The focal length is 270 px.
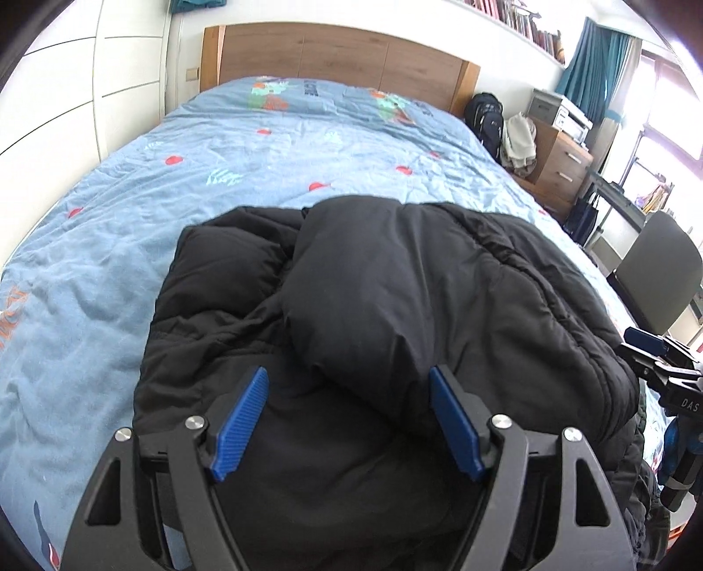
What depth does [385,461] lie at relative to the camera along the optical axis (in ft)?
0.37

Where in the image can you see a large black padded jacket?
(395, 316)

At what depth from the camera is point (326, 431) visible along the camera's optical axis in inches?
4.78

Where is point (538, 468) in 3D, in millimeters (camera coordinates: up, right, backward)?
(-54, 60, -56)

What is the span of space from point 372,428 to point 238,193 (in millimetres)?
389

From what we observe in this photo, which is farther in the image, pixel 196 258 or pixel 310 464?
pixel 196 258

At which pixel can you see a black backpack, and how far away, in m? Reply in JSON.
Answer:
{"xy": [485, 118], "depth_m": 1.123}

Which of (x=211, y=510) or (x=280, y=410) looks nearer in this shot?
(x=211, y=510)

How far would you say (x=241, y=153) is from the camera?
501 mm

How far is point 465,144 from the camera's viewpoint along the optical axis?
38.25 inches

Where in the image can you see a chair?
(659,272)

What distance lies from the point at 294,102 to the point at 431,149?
1.838ft

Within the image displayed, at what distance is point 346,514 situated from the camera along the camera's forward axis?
0.312 ft

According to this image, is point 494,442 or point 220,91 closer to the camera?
point 494,442

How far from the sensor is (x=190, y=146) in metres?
0.52

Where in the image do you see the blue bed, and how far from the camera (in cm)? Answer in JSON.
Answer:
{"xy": [219, 176], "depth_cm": 41.5}

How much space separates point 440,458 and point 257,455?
9.0 cm

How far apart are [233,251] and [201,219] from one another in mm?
183

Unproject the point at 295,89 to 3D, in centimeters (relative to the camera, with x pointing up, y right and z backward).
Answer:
(88.5, -22.8, -88.3)

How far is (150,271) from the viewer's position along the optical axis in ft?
0.80

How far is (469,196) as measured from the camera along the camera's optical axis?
1.874ft
